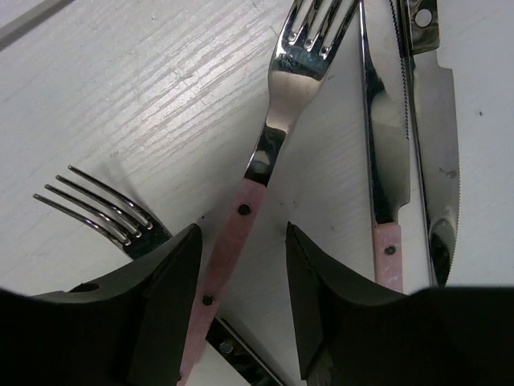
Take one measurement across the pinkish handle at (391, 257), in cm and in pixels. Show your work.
Real span ≈ 1.3 cm
Opposite edges: (375, 258), (401, 257)
Apparent span = √((401 − 375)² + (258 − 257)²) = 26 px
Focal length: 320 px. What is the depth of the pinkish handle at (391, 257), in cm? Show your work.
Depth = focal length × real span / apparent span = 320 × 1.3 / 26 = 16.0 cm
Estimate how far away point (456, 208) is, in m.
0.148
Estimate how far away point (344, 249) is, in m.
0.154
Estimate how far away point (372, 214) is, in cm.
14.8
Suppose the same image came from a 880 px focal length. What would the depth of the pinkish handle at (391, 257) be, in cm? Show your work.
Depth = focal length × real span / apparent span = 880 × 1.3 / 26 = 44.0 cm
